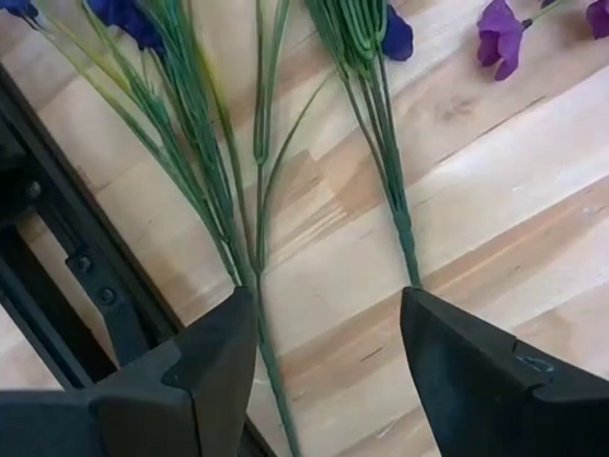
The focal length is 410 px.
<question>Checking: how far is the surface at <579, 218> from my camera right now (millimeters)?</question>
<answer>About 199 millimeters.</answer>
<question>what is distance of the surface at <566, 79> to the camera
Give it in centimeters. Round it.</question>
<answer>19 centimeters, roughly.</answer>
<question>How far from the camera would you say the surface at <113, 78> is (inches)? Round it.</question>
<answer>Depth: 8 inches.</answer>
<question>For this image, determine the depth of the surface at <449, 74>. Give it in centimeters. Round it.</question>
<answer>19 centimeters, roughly.</answer>
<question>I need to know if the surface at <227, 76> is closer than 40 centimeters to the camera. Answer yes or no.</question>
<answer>Yes</answer>
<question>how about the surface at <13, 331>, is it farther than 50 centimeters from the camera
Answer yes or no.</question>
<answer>No</answer>
